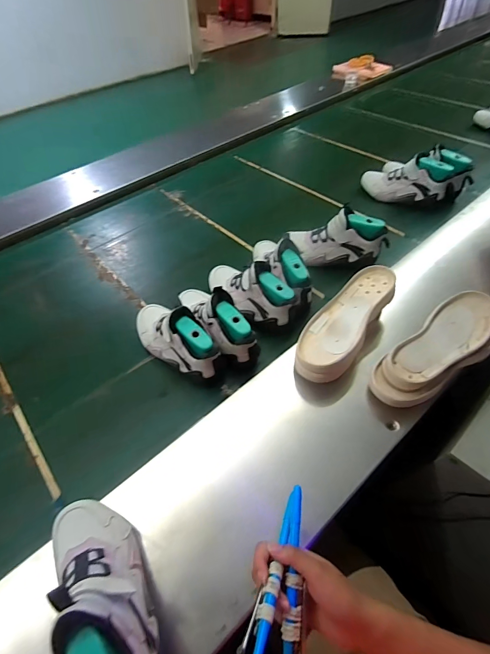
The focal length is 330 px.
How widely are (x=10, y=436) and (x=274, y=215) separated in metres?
0.857

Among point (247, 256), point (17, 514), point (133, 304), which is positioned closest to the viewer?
point (17, 514)

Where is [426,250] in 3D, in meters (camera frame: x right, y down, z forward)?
(1.025, -0.435, 1.906)

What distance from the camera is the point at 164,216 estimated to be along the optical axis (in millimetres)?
964

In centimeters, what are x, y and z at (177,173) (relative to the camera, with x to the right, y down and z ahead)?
(-22.2, -49.4, 107.4)

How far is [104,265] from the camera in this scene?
83.8cm

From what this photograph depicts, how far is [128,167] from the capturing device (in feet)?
3.822

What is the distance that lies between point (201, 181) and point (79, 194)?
397 mm

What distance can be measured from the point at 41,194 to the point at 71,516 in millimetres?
1090

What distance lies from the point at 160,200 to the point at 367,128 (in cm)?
77.7

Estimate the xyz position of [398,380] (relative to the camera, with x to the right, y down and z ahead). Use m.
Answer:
(0.240, 0.084, 0.519)

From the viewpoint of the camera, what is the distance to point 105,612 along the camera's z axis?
30.3 centimetres

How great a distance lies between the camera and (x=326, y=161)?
126.2cm

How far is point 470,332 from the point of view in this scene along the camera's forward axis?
55.7 centimetres

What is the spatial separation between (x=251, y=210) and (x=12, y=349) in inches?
28.90

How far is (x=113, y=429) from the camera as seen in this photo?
0.567 metres

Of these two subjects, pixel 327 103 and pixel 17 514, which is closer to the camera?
pixel 17 514

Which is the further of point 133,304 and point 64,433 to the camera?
point 133,304

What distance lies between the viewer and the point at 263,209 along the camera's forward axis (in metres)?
1.025

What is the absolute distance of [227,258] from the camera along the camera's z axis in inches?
33.06

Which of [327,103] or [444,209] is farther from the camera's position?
[327,103]

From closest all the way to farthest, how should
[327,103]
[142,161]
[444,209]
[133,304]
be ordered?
[133,304] < [444,209] < [142,161] < [327,103]

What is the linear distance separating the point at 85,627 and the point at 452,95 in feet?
6.700
